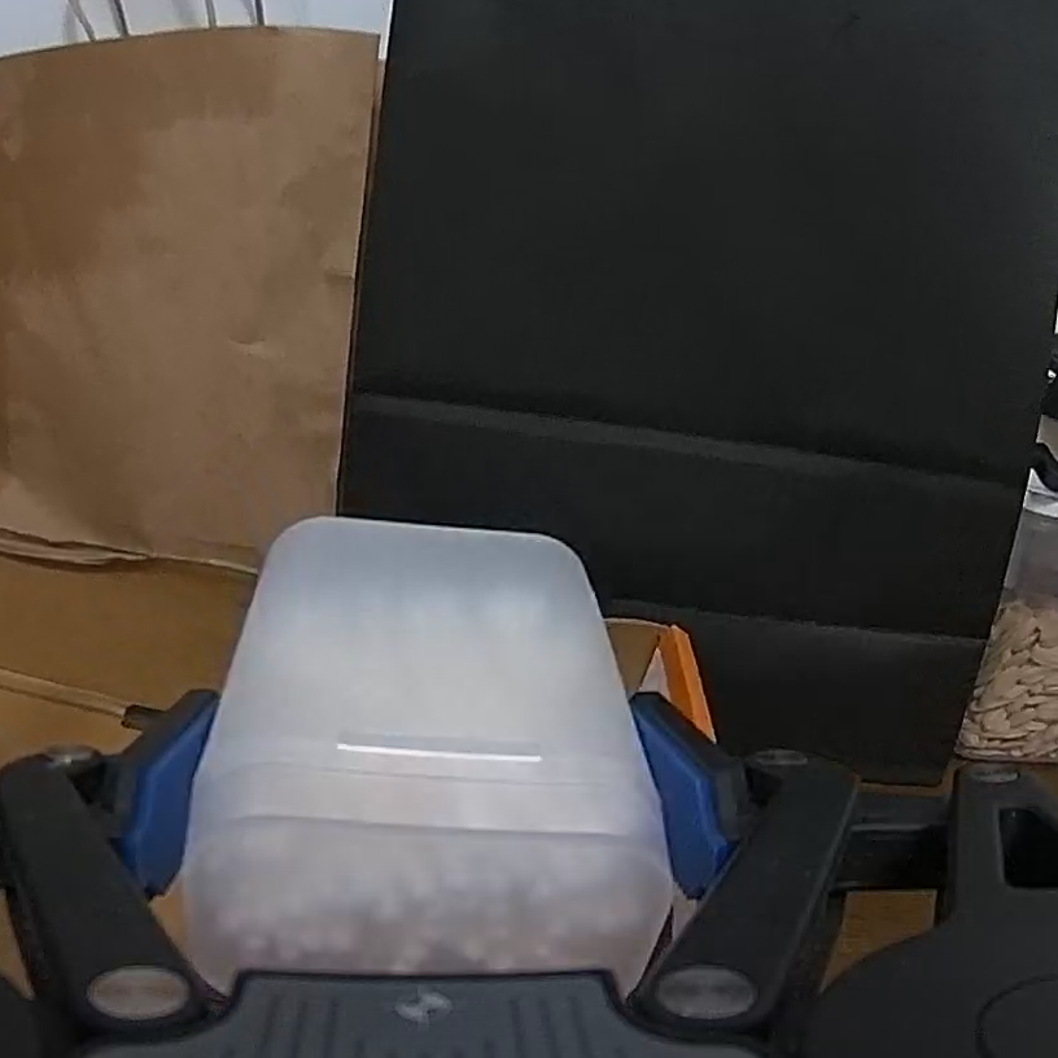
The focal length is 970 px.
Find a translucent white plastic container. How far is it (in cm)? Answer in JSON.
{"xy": [420, 790], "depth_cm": 10.5}
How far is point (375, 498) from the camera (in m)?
0.346
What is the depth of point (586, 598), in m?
0.151
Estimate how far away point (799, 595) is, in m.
0.330
